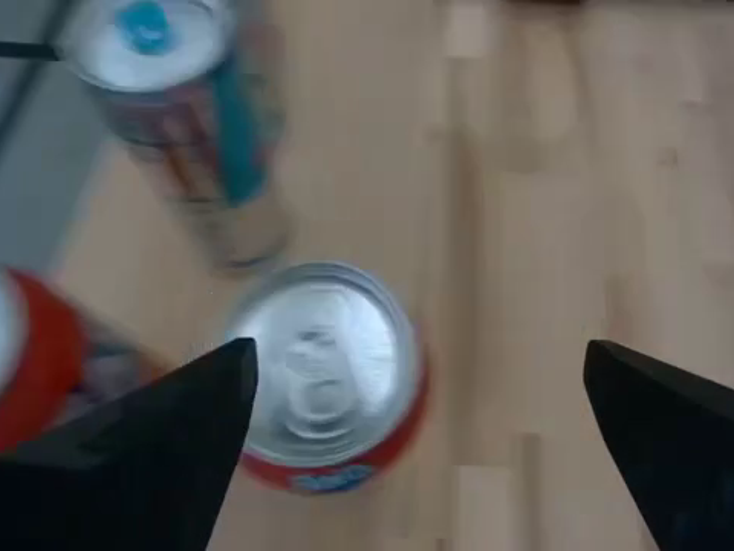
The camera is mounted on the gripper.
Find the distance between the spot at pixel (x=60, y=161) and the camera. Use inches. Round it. Approximately 60 inches
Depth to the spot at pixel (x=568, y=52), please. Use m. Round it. Approximately 0.53 metres
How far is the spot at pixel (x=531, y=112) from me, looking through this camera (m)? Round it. Approximately 0.50 metres
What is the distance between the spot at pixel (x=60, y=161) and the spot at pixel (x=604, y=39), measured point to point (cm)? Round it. Approximately 154 centimetres
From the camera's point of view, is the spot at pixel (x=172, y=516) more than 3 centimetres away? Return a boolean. True
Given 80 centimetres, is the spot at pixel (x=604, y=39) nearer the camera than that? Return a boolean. True
